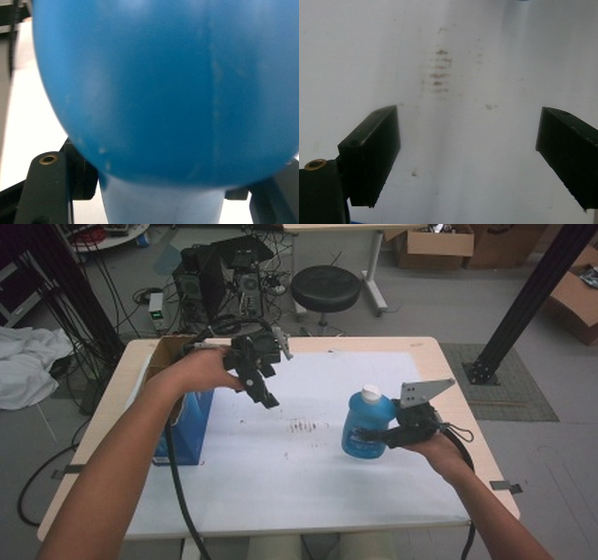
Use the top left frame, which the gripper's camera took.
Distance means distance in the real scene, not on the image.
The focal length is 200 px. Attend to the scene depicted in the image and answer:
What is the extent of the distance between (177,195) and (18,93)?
352mm

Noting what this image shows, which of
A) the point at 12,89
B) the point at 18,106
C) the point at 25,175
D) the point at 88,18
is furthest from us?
the point at 12,89

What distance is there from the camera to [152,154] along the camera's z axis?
5.1 cm

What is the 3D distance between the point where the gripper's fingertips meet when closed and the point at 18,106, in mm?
277

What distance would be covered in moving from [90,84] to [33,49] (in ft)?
1.512

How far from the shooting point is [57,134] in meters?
0.266

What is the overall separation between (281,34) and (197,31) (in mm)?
18

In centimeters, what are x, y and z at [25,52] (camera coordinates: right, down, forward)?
(-26.4, -12.7, 41.0)

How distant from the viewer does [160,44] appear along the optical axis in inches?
1.67

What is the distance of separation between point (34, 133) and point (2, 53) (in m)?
1.880

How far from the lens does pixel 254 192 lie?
7.1 centimetres

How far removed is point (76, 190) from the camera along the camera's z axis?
77 mm

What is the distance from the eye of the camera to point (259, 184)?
6.9 centimetres

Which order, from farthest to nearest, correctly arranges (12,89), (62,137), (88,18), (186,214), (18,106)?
(12,89), (18,106), (62,137), (186,214), (88,18)

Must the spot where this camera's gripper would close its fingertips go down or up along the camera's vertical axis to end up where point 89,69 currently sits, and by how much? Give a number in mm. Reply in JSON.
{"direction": "up", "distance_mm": 16}

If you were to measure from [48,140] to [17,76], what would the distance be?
0.179 meters

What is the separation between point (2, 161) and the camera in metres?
0.236

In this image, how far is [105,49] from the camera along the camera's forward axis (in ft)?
0.142

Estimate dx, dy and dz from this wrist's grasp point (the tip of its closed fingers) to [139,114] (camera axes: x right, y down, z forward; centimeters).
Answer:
(-0.1, -0.6, -6.6)

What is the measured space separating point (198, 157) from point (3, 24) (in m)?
2.213

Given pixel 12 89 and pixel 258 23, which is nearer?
pixel 258 23

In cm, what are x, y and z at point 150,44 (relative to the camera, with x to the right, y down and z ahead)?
(0.0, -1.4, 4.2)

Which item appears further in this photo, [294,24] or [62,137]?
[62,137]

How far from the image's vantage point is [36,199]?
0.175 feet

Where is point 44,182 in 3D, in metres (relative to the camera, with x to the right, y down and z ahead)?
(-0.033, 0.022, 0.060)

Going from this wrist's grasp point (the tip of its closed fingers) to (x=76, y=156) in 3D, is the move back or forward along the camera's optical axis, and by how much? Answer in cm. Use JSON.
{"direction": "back", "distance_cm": 3.1}

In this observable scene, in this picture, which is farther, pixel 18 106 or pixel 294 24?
pixel 18 106
